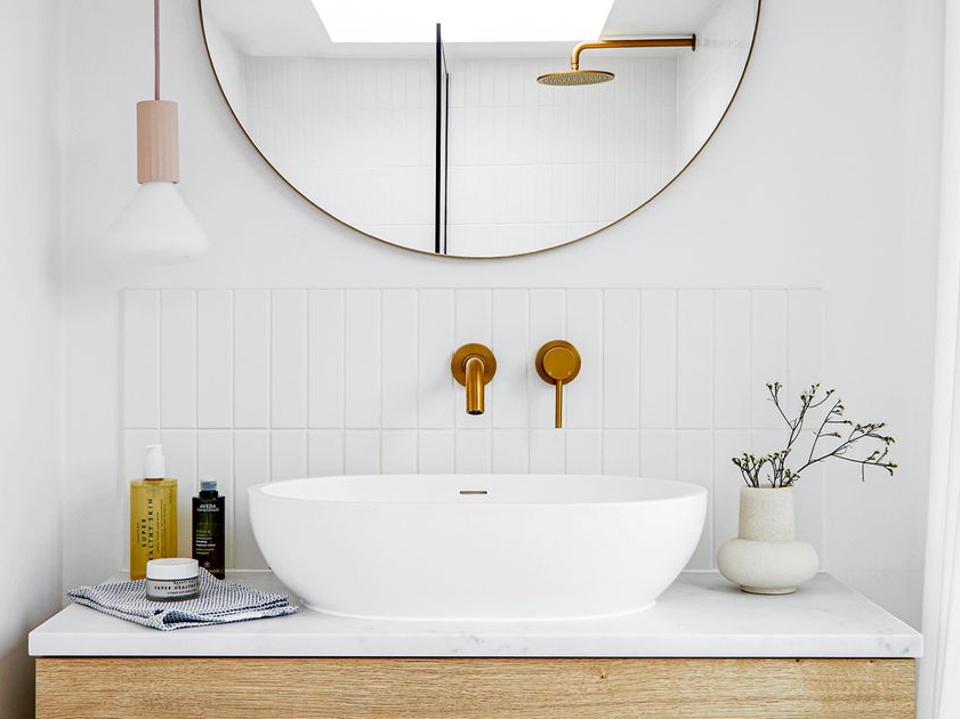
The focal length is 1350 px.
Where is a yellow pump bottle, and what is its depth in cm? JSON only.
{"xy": [152, 514], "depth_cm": 171.1}
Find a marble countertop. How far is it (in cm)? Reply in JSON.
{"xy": [658, 629], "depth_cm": 147.3}
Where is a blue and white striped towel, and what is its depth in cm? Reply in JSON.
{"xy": [184, 612], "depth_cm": 148.5}
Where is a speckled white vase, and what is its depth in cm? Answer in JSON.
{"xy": [767, 546], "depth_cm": 163.8}
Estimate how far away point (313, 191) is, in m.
1.807
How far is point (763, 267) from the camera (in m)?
1.815
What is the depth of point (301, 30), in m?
1.800
